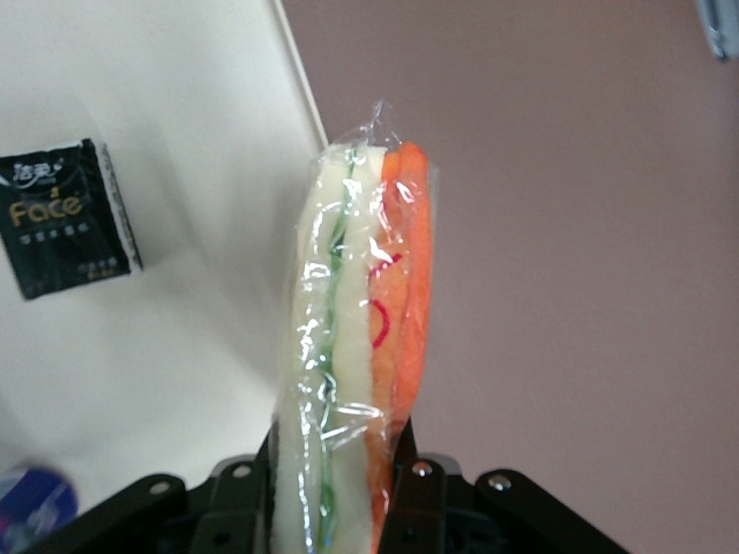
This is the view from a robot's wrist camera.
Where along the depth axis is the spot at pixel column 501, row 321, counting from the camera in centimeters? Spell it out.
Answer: Thirty-one centimetres
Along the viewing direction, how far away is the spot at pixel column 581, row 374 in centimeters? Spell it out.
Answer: Thirty-three centimetres
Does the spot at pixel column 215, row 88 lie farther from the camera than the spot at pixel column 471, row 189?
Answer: Nope
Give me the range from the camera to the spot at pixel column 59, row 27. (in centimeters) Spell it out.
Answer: Twenty-four centimetres
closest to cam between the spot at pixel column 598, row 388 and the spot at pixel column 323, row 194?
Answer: The spot at pixel column 323, row 194
